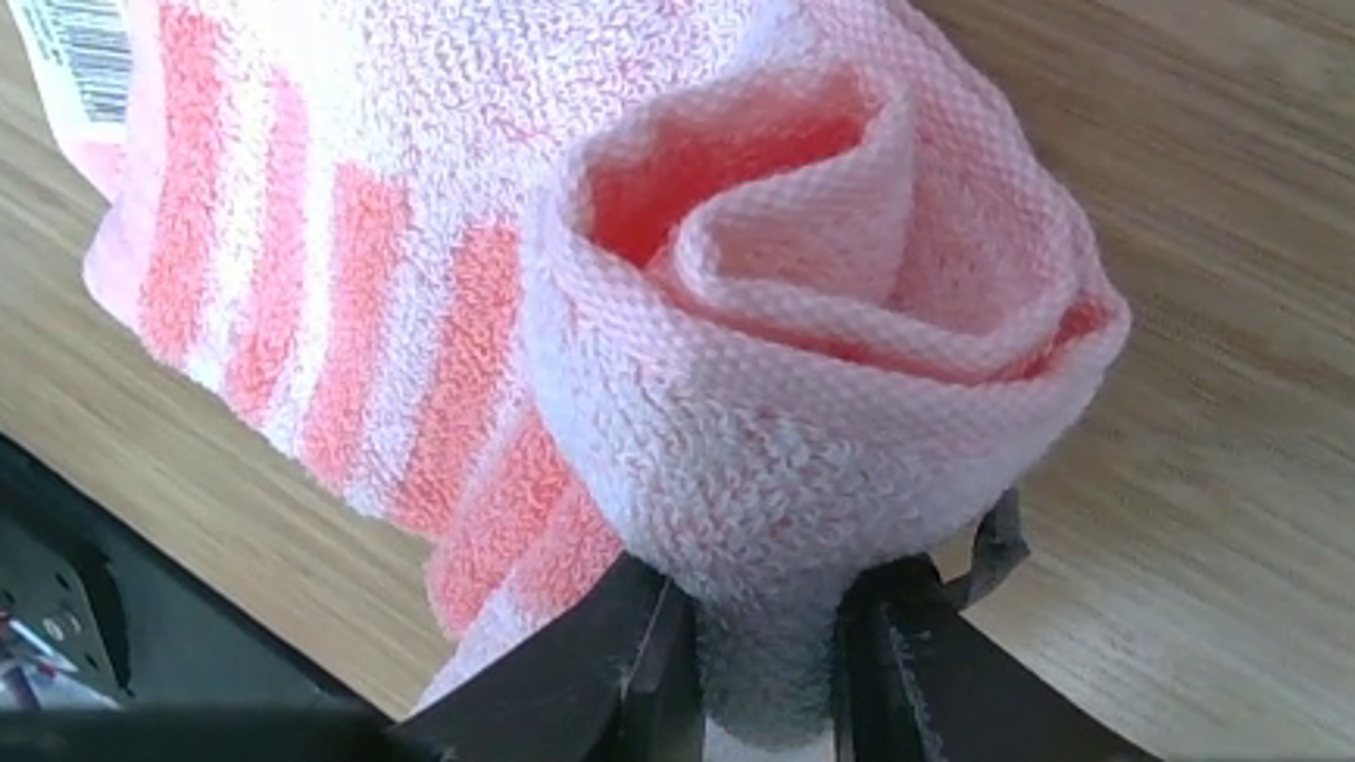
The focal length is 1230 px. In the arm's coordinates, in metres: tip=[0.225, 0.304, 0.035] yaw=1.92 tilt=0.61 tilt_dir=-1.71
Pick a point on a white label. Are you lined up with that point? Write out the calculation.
White label: at (64, 7)
Where the gripper would land if lowered straight down: (865, 430)
Error right in the picture ≈ -0.150 m
Error up in the picture ≈ 0.035 m
Picture right, in the arm's axes = (cos(yaw), sin(yaw)) = (cos(1.92), sin(1.92)) = (-0.342, 0.940)
Picture up, in the arm's axes = (-sin(yaw), cos(yaw)) = (-0.940, -0.342)
Move = error right × picture right + error up × picture up = -0.150 × (-0.342, 0.940) + 0.035 × (-0.940, -0.342) = (0.018, -0.153) m
Target = tip + move = (0.225, 0.304) + (0.018, -0.153) = (0.243, 0.151) m
Distance to move = √(0.018² + (-0.153)²) = 0.154 m
Lined up (within 0.02 m)? 0.154 ≥ 0.02, so no
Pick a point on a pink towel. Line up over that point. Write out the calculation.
Pink towel: at (585, 254)
Where the gripper would land if lowered straight down: (865, 430)
Error right in the picture ≈ -0.004 m
Error up in the picture ≈ 0.047 m
Picture right, in the arm's axes = (cos(yaw), sin(yaw)) = (cos(1.92), sin(1.92)) = (-0.342, 0.940)
Picture up, in the arm's axes = (-sin(yaw), cos(yaw)) = (-0.940, -0.342)
Move = error right × picture right + error up × picture up = -0.004 × (-0.342, 0.940) + 0.047 × (-0.940, -0.342) = (-0.043, -0.020) m
Target = tip + move = (0.225, 0.304) + (-0.043, -0.020) = (0.182, 0.284) m
Distance to move = √((-0.043)² + (-0.020)²) = 0.047 m
Already lined up (within 0.02 m)? 0.047 ≥ 0.02, so no
